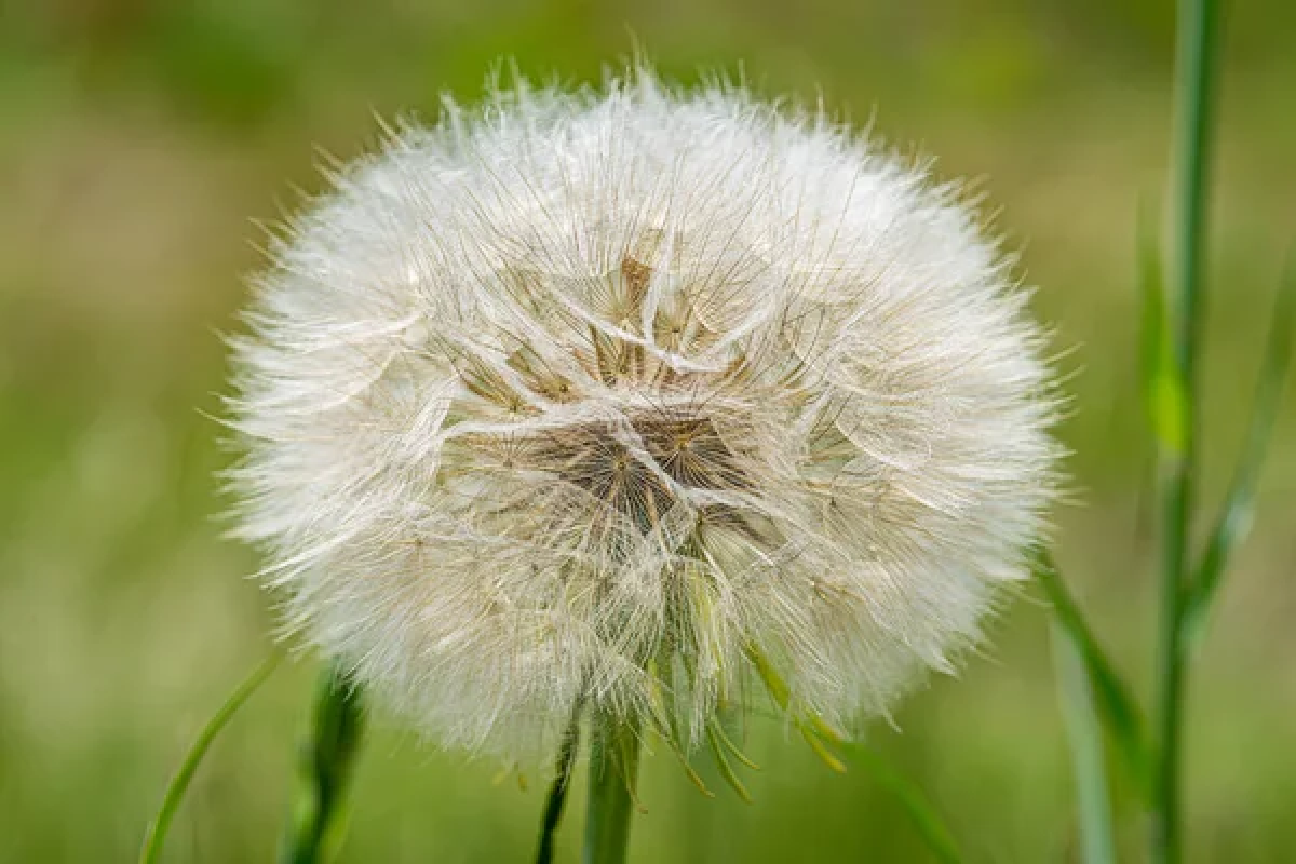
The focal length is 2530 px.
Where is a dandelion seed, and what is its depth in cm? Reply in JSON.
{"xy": [640, 417], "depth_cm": 26.0}
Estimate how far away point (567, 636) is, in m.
0.251
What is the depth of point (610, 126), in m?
0.272
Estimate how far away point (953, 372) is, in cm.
26.8
